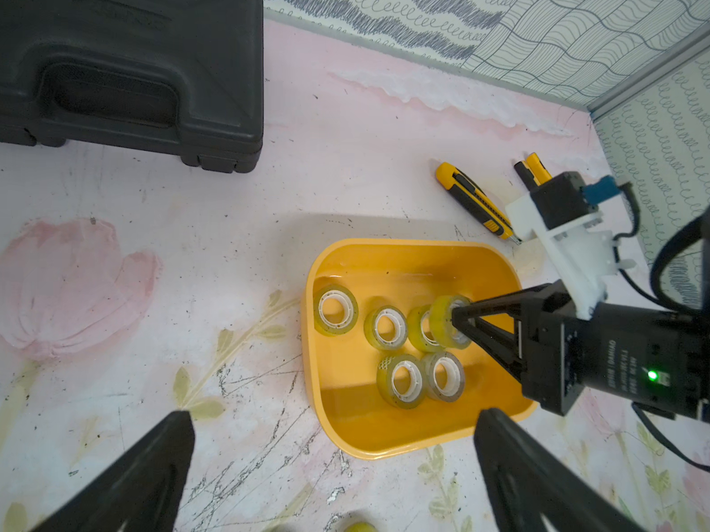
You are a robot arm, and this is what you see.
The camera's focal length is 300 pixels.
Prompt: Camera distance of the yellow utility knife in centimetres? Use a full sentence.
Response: The yellow utility knife is at a depth of 40.7 centimetres.

